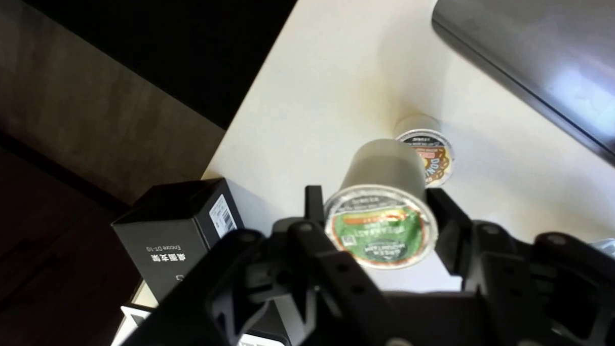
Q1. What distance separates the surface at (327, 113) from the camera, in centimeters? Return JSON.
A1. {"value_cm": 30.7}

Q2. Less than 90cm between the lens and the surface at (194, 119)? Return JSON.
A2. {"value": false}

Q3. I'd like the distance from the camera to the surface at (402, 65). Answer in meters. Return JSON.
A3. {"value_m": 0.275}

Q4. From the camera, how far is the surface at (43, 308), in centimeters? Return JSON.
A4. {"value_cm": 119.8}

